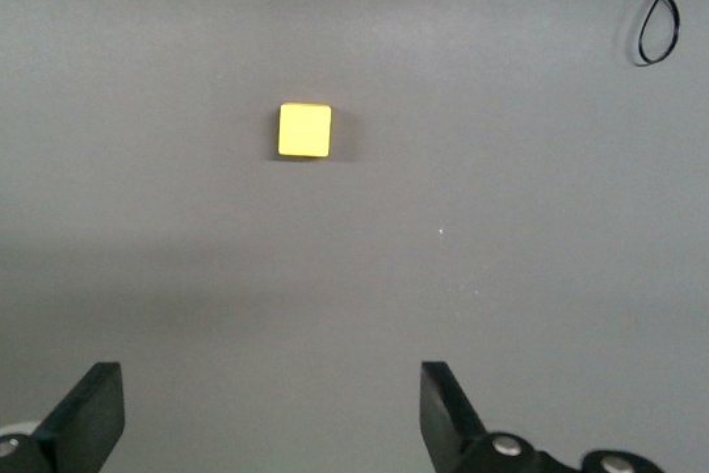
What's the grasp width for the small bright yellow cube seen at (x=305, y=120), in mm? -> 50 millimeters
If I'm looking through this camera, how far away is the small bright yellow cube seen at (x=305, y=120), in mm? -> 512 millimeters
